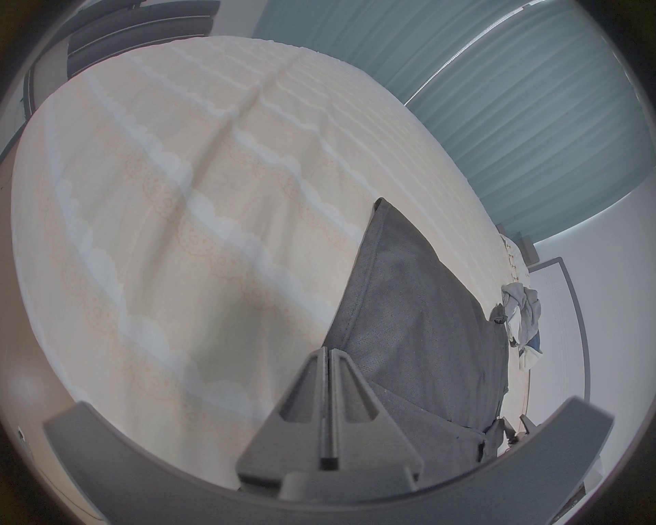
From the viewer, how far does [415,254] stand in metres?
0.179

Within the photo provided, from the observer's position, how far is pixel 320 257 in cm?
13.5

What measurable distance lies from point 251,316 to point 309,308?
39 mm

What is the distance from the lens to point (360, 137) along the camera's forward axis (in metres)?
0.245

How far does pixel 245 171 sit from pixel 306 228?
6.7cm

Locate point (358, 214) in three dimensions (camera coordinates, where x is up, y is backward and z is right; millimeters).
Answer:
(48, -175, 33)

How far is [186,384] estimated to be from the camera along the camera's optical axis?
6.4 cm

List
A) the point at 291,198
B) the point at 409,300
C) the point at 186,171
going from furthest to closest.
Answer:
the point at 409,300, the point at 291,198, the point at 186,171

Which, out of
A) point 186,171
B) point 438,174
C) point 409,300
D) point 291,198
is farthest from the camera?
point 438,174

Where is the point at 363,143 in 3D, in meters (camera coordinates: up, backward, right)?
(0.183, -0.240, 0.056)

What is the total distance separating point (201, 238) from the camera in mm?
94

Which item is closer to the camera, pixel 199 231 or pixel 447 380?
pixel 199 231

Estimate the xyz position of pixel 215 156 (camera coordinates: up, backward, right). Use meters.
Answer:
(0.082, -0.112, -0.086)

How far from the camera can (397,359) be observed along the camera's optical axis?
0.410 ft

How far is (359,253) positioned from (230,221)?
0.348ft

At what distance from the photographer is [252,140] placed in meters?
0.137

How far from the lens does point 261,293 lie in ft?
0.336

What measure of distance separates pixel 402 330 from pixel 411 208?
0.186 m

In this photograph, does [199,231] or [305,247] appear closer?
[199,231]

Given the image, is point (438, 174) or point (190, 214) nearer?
point (190, 214)

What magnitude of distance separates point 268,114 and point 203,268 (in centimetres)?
18.5

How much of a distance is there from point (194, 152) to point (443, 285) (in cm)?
27.7

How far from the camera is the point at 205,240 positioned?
3.72 inches
